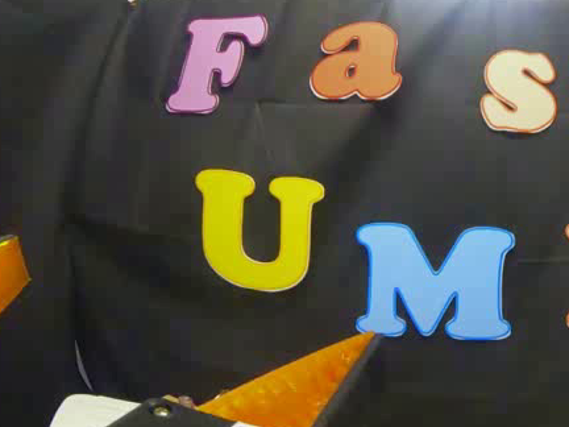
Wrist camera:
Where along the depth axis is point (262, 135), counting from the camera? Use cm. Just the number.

103.4

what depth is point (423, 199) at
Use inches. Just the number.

35.0

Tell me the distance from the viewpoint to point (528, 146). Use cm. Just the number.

81.7

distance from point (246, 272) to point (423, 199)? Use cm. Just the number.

46.3

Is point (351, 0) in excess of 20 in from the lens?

yep

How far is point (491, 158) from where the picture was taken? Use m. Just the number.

0.844

